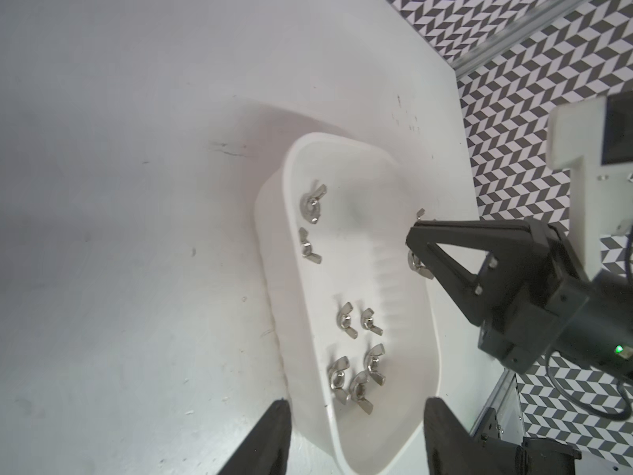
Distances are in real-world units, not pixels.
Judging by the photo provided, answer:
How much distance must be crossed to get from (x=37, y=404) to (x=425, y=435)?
0.174 meters

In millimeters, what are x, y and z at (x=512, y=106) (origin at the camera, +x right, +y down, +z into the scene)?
(440, -275, 571)

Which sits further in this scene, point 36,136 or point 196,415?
point 196,415

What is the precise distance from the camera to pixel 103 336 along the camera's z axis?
0.151m

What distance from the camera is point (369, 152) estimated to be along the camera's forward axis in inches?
9.42

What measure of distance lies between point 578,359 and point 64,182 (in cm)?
31.2

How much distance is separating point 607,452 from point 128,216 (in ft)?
2.922

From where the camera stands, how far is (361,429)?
0.746ft

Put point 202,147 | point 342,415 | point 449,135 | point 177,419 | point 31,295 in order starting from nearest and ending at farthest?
point 31,295 → point 177,419 → point 202,147 → point 342,415 → point 449,135

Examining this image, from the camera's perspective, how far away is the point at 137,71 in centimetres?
18.2

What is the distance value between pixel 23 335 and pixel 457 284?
24.3 centimetres

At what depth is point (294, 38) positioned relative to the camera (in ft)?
0.908

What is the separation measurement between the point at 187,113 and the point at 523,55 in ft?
2.307

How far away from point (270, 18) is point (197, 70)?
4.07 inches

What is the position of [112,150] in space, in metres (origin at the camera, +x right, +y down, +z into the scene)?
(-0.116, -0.047, 0.166)

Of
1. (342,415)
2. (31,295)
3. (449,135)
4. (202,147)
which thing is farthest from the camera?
(449,135)

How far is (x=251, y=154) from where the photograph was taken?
0.224 metres

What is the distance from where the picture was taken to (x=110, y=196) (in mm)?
163

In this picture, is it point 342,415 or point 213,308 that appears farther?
point 342,415

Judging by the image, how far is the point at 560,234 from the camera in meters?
0.164

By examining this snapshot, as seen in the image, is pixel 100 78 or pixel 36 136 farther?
pixel 100 78

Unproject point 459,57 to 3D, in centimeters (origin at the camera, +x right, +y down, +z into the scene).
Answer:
(33.7, -39.1, 61.2)

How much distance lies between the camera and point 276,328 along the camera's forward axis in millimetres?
210
